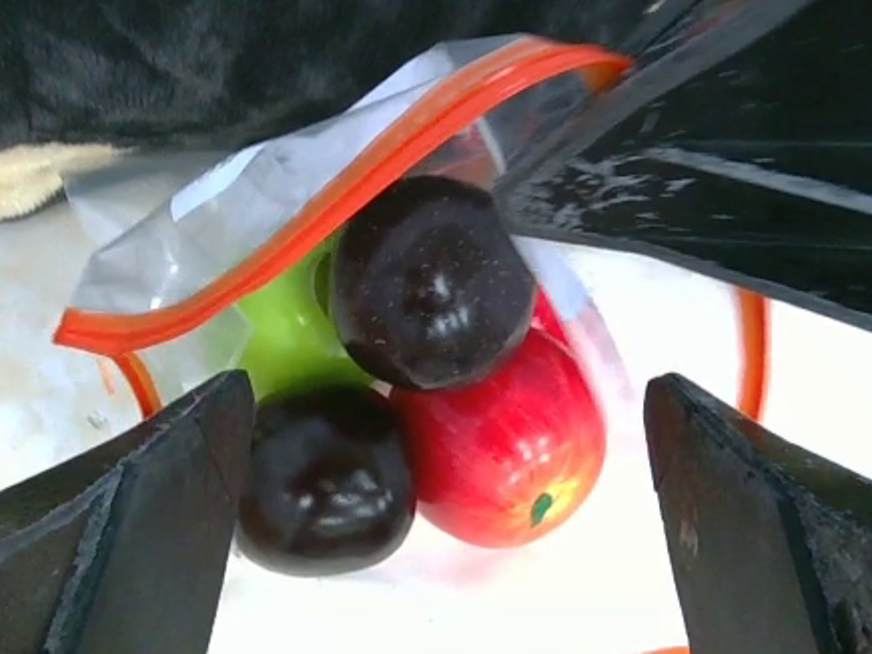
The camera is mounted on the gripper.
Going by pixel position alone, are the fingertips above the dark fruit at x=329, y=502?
yes
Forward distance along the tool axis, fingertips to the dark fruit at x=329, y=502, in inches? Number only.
0.9
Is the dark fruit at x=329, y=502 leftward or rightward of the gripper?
left
